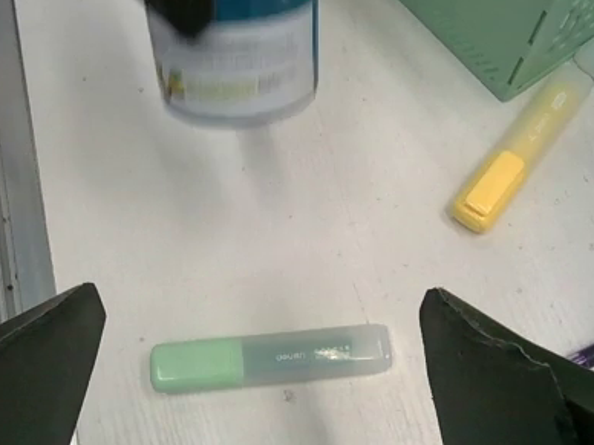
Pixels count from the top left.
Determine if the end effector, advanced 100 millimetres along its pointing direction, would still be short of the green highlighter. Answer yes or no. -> No
